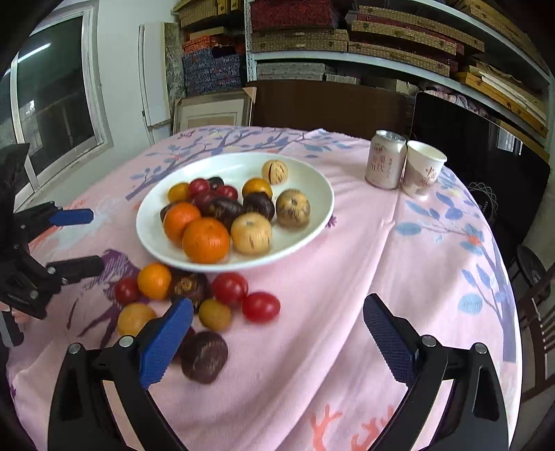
### Work out how far the white plate at (236, 168) is from the dark fruit at (257, 202). I need it in millimeters. A rough figure will do. Digits only.
154

### Does the red tomato at (261, 307) measure less than 74 millimetres from side to side?
yes

### Which of the two, the white plate or the dark fruit at (257, 202), is further from the camera?
white plate

### For my depth test, please say which of the red tomato at (261, 307) and the drink can is the farther object.
drink can

